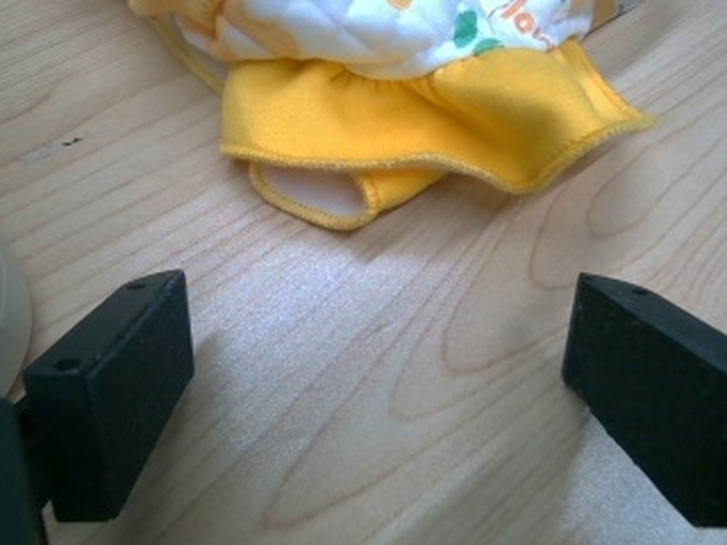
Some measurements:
- What is the distance between the camera and the point at [419, 82], in millimetres? Answer in JSON.
- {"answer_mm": 115}
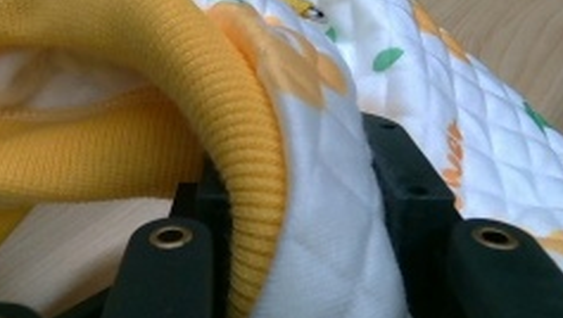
- What is the distance between the camera and the point at [252, 200], in millimetres? Answer in JSON.
- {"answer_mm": 75}
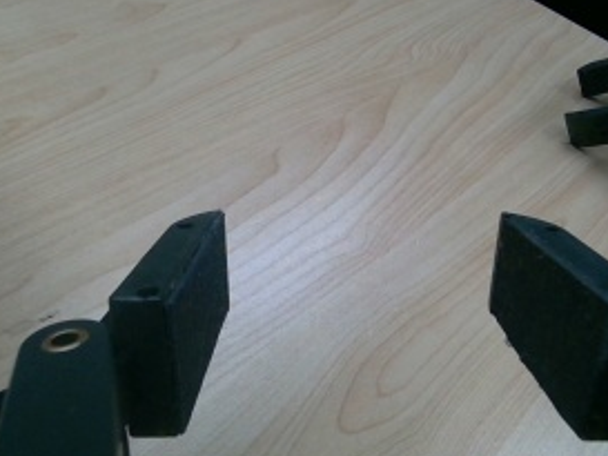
- What is the distance between the camera and the point at [217, 401], in millimetres? Answer in JSON.
- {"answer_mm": 183}
